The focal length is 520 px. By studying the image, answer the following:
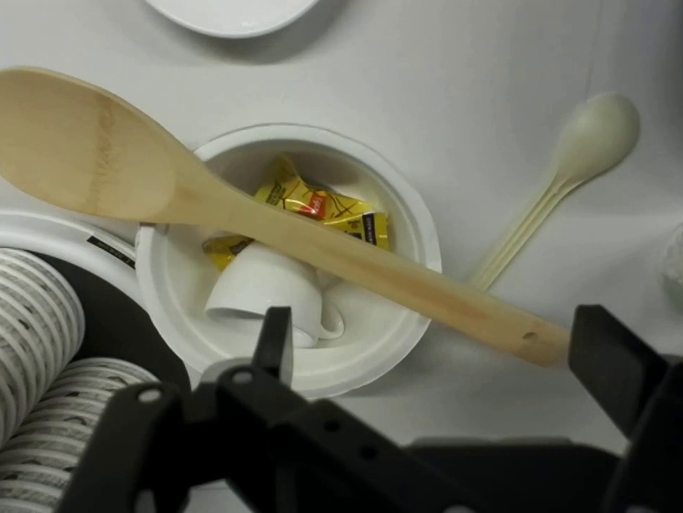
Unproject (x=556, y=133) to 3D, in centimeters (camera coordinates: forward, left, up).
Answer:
(28.6, -11.7, 6.7)

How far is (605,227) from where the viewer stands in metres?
0.308

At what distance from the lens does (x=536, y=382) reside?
0.355 metres

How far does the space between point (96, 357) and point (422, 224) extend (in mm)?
209

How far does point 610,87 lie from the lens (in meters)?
0.275

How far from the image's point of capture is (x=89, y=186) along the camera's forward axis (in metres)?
0.236

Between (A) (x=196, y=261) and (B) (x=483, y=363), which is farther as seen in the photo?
(B) (x=483, y=363)

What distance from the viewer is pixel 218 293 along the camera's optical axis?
27.3 centimetres

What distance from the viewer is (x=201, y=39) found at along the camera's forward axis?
26.8 cm

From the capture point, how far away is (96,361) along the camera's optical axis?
0.306m

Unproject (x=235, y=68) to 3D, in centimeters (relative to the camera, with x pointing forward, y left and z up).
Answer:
(27.4, 5.5, 9.8)

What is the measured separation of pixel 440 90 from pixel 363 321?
133 mm

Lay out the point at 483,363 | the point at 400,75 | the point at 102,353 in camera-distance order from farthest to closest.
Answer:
the point at 483,363, the point at 102,353, the point at 400,75

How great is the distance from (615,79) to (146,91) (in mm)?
247

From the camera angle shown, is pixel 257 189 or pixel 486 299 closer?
pixel 486 299

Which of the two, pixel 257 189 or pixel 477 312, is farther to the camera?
pixel 257 189

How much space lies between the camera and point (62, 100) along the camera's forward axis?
8.57 inches

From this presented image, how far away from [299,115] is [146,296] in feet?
0.409

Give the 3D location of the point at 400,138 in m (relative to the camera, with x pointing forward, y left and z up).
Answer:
(0.288, -0.033, 0.065)

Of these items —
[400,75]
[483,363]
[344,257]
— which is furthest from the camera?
[483,363]

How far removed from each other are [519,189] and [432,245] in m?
0.078

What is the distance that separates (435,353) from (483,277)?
0.063 metres

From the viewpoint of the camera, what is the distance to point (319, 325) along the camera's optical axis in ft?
0.930
